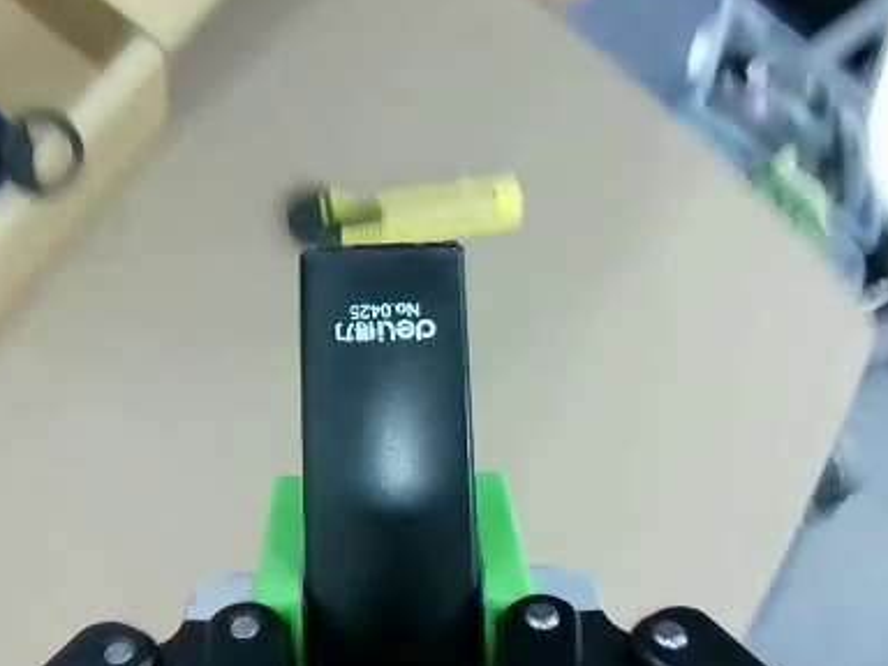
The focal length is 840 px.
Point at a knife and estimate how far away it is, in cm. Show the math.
Position in the image: (405, 209)
Endpoints: (290, 222), (523, 205)
Apparent size = √((523 − 290)² + (222 − 205)²) = 234 px
Physical size ≈ 14.5 cm
Distance from the camera = focal length × physical size / apparent size = 840 × 14.5 / 234 = 52.1 cm
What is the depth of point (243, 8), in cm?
50.4
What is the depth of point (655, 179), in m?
0.55
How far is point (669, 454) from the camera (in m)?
0.51
